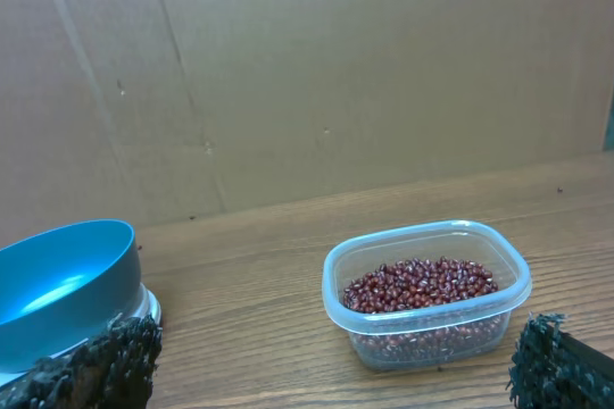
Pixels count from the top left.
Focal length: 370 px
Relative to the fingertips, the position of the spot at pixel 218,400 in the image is lower.
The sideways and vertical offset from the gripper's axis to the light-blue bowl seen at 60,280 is 0.308 m left and 0.171 m down.
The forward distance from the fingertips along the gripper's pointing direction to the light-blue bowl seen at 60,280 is 0.254 m.
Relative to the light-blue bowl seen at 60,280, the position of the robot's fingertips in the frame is lower.
